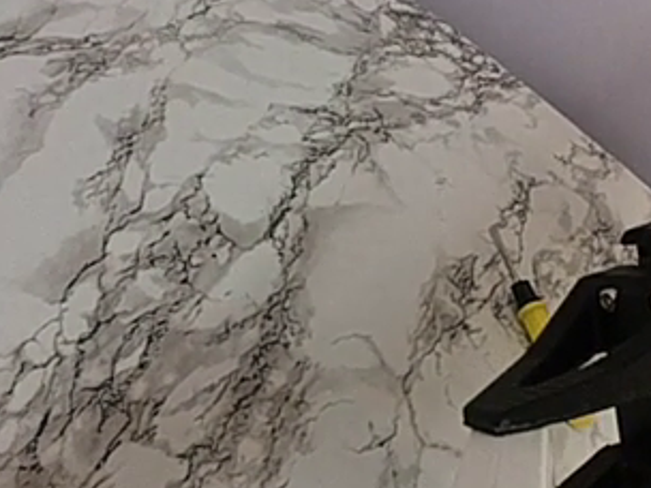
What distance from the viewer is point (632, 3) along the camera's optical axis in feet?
2.073

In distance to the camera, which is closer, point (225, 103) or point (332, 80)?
point (225, 103)

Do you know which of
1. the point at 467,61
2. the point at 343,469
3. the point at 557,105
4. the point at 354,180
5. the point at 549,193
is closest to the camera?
the point at 343,469

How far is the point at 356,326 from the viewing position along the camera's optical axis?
37.5cm

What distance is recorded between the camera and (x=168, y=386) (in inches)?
11.91

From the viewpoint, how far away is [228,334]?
0.335m

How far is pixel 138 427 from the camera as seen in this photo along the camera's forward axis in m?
0.284

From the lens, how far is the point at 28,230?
323 mm

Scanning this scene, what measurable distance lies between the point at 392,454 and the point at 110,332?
0.140 metres

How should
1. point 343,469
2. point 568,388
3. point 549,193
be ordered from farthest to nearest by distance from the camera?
point 549,193 > point 343,469 > point 568,388

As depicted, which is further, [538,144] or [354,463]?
[538,144]

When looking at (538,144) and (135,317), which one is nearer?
(135,317)

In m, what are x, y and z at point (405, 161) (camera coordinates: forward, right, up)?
(0.498, 0.055, 0.057)

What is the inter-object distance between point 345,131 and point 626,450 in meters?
0.323

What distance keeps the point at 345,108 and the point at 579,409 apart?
382 millimetres

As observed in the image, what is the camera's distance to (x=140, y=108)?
0.413 meters

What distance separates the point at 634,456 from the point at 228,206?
0.253 m

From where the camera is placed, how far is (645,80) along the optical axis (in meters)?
0.656

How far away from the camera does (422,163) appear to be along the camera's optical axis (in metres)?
0.507

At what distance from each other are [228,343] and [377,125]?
23.9 centimetres

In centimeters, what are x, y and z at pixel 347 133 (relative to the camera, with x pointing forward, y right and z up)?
(49.1, 1.5, 7.5)

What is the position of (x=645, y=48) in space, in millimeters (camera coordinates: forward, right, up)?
(644, 309, 196)

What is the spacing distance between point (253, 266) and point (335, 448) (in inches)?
4.11
